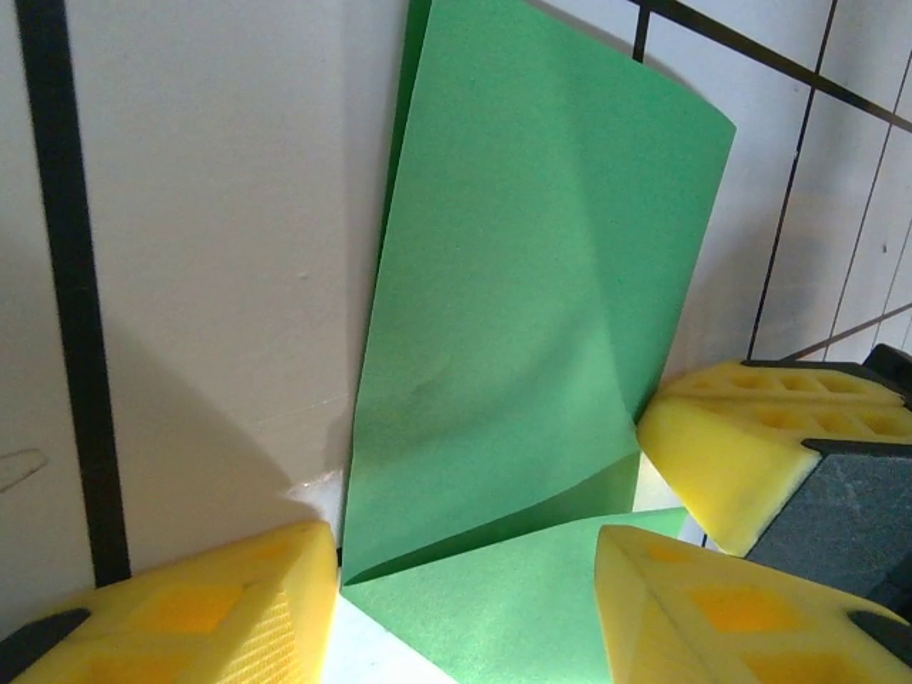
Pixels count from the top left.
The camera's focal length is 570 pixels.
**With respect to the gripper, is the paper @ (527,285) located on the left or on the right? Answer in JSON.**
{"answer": "right"}

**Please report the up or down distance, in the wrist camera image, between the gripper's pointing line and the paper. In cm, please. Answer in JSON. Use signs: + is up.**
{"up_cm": 3.4}

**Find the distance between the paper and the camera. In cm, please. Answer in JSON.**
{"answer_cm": 10.9}

